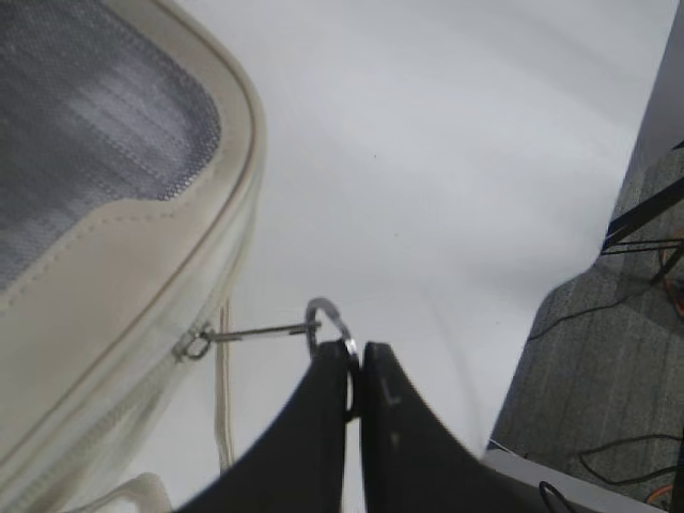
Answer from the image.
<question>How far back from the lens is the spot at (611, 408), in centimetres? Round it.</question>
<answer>about 114 centimetres</answer>
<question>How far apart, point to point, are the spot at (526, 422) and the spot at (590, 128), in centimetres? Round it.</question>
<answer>about 86 centimetres</answer>
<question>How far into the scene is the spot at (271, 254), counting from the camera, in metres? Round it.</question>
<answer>about 0.27 metres</answer>
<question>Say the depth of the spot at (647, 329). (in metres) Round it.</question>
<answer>about 1.25 metres</answer>
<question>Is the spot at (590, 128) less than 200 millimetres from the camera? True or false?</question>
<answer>false</answer>
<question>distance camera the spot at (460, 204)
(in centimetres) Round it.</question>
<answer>about 32 centimetres</answer>
